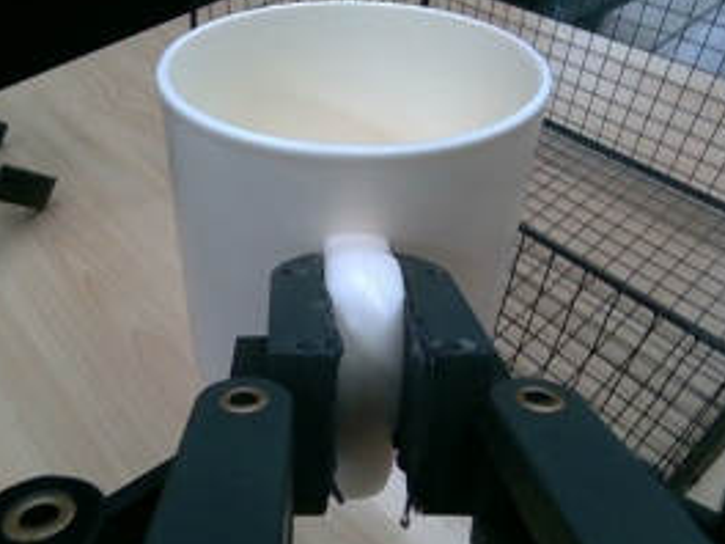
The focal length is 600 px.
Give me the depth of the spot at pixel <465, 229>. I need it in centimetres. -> approx. 10.2 cm
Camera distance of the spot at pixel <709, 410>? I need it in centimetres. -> approx. 29.1 cm
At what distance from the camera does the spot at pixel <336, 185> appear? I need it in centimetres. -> approx. 8.9 cm
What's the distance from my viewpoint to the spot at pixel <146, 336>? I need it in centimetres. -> approx. 32.1 cm
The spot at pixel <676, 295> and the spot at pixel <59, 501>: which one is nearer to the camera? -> the spot at pixel <59, 501>
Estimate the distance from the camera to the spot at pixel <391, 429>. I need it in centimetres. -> approx. 8.7 cm
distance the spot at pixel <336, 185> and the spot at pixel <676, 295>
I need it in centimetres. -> approx. 30.4 cm
